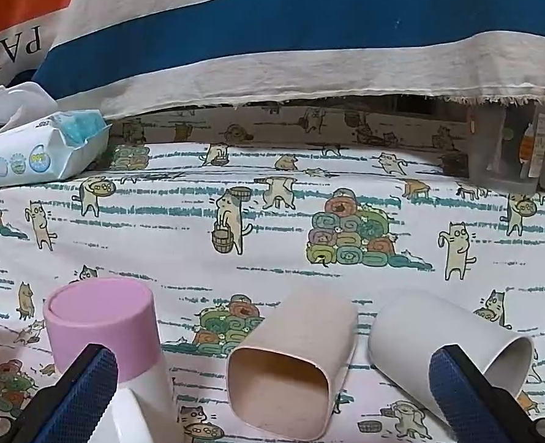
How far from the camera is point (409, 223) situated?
30.3cm

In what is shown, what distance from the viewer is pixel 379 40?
12.05 inches

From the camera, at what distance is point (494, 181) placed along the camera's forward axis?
299 millimetres

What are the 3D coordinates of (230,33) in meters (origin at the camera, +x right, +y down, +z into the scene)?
(-0.039, -0.176, 0.320)

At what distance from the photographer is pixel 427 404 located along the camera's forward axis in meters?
0.23

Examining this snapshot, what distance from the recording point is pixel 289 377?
0.27 metres

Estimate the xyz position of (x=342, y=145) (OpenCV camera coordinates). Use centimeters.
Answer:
(7.8, -8.6, 41.5)

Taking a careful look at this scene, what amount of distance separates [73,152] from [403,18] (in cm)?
33.1

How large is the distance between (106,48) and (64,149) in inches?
4.81

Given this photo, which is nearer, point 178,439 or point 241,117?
point 178,439

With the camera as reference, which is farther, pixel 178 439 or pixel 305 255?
pixel 305 255

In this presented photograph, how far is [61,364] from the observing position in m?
0.16

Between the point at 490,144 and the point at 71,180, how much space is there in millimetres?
392

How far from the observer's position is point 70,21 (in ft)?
1.04

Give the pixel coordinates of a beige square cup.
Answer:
(293,368)

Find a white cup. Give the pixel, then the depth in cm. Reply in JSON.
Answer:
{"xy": [408, 337], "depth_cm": 24.6}

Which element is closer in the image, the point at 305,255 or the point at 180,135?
the point at 305,255

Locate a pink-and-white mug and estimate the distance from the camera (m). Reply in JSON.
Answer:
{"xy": [125, 362], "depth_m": 0.169}

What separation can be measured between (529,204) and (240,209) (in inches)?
10.61

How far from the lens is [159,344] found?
0.631 feet
